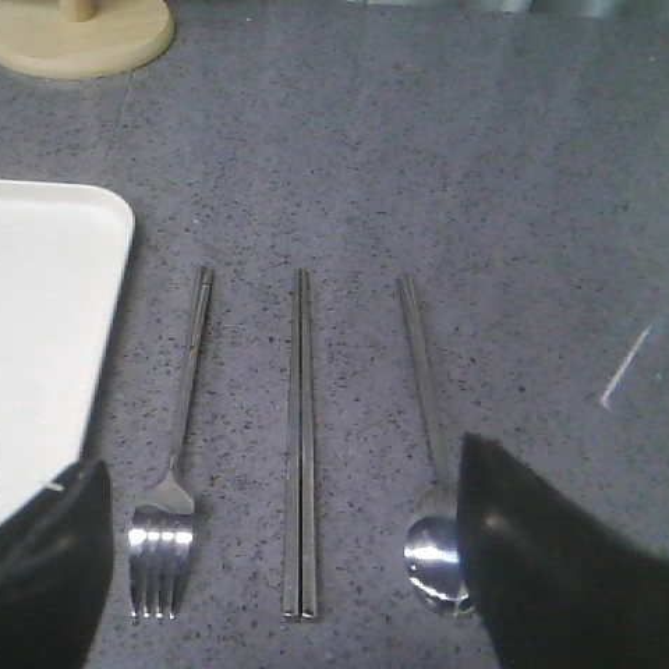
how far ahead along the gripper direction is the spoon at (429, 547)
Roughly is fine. That'd be 14 centimeters.
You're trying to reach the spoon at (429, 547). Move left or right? Right, that's it.
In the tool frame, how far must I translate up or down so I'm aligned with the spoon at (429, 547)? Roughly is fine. Go 12 centimeters down.
